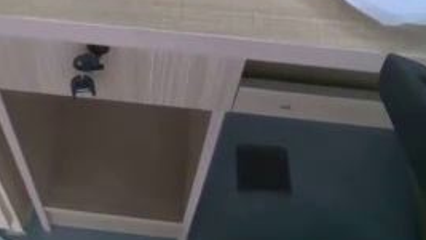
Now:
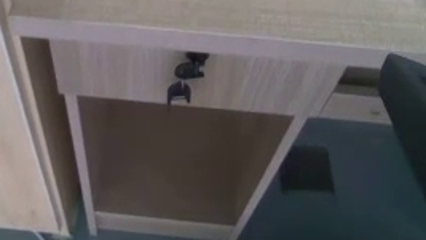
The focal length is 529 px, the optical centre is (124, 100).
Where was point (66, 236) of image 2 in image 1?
[19, 231]
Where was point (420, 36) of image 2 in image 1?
[310, 28]
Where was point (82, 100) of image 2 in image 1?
[4, 93]
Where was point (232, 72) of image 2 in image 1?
[135, 65]
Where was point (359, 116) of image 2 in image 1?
[271, 110]
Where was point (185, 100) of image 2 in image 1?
[91, 92]
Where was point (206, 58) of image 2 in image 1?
[107, 51]
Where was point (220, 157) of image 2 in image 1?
[172, 155]
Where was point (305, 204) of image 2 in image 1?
[260, 202]
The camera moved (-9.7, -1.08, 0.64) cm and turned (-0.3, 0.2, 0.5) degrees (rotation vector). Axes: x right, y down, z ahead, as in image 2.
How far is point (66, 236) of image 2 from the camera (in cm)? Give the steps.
In image 1: (19, 231)
Lens distortion: small
Without the rotation = (19, 231) rotated by (0.3, -0.2, -0.5) degrees = (18, 229)
Parallax in x = 18 - 66 = -48 px
Pixels from centre = 18 - 124 = -106 px
Depth = (focal length · move right - pixels from centre · move ahead) / parallax = (529 · (-9.7) - (-106) · 0.64) / (-48) = (-5131.3 - (-67.84)) / (-48) = -5063.46 / (-48) = 105.5 cm
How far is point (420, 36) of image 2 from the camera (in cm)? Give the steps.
In image 1: (310, 28)
Lens distortion: small
Without the rotation = (310, 28) rotated by (0.3, -0.2, -0.5) degrees = (307, 24)
Parallax in x = 307 - 420 = -113 px
Pixels from centre = 307 - 124 = 183 px
Depth = (focal length · move right - pixels from centre · move ahead) / parallax = (529 · (-9.7) - 183 · 0.64) / (-113) = (-5131.3 - 117.12) / (-113) = -5248.42 / (-113) = 46.4 cm
